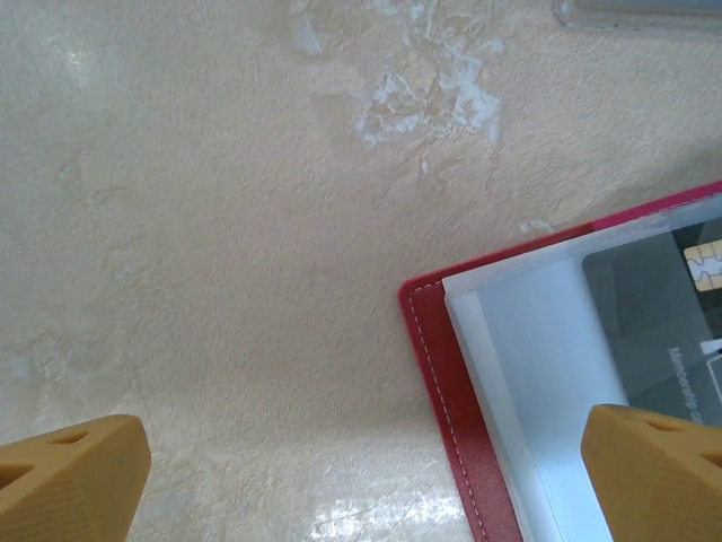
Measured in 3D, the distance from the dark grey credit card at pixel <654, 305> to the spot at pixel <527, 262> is 0.03 m.
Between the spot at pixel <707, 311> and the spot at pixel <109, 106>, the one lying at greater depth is the spot at pixel <109, 106>.
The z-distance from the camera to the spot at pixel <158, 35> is 0.13 m.
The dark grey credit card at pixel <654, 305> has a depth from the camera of 0.12 m.
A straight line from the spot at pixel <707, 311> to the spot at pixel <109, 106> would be 0.18 m long.
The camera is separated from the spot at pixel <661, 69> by 0.12 m.
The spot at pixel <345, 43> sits 0.13 m from the camera.
